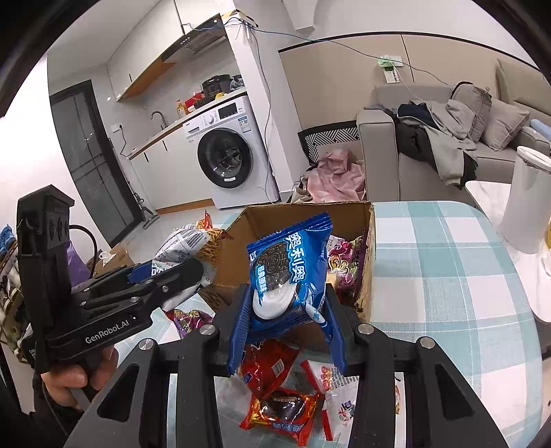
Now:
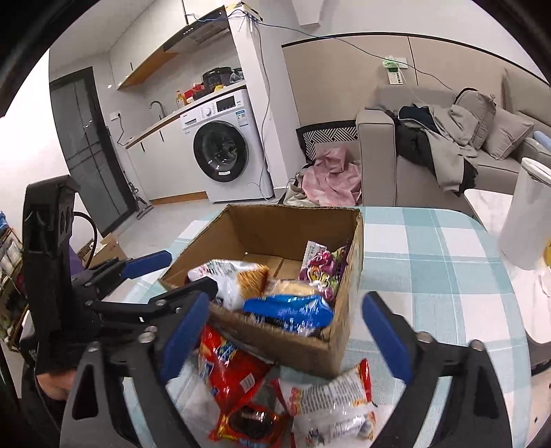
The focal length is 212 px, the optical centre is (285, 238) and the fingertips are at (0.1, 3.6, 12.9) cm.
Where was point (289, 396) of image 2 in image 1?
[320, 374]
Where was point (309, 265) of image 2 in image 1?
[329, 254]
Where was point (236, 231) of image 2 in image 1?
[254, 230]
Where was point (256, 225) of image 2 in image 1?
[273, 223]
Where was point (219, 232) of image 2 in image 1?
[239, 232]
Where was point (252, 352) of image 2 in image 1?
[280, 340]
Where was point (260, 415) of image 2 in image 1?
[291, 398]
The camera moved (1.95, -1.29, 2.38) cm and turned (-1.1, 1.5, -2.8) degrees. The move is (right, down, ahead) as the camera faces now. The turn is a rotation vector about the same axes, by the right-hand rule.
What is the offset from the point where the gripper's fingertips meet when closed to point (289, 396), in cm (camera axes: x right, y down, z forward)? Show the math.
Same point in image 1: (320, 374)
Lens distortion: too large to triangulate
Estimated depth ~ 14.9 cm
Right of the camera ~ 0.3 cm
Down from the camera ~ 14.1 cm
Offset = (right, down, depth) - fingertips = (0.3, 14.1, 14.9) - (0.1, 3.6, 12.9) = (0.2, 10.5, 2.0) cm
If I closed now, would that point be between the fingertips? no
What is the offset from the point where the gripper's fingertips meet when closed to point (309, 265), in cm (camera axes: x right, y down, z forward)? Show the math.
Same point in image 1: (329, 254)
Lens distortion: small
With the camera's turn undone = (329, 254) rotated by (1.1, -1.5, 2.8) degrees = (322, 252)
Disparity in x = 322 - 309 = 13 px
Pixels from centre = 322 - 285 = 37 px
Depth = (focal length * move right - pixels from centre * move ahead) / disparity = (212 * 1.95 - 37 * 2.38) / 13 = (413.4 - 88.06) / 13 = 325.34 / 13 = 25.0 cm
Right of the camera = (x - centre x) * depth / focal length = (309 - 285) * 25.0 / 212 = 2.8 cm
Down from the camera = (y - centre y) * depth / focal length = (265 - 238) * 25.0 / 212 = 3.2 cm
Offset = (right, down, depth) - fingertips = (2.8, 3.2, 25.0) - (0.1, 3.6, 12.9) = (2.7, -0.4, 12.1) cm
If I closed now, would that point be between the fingertips? no
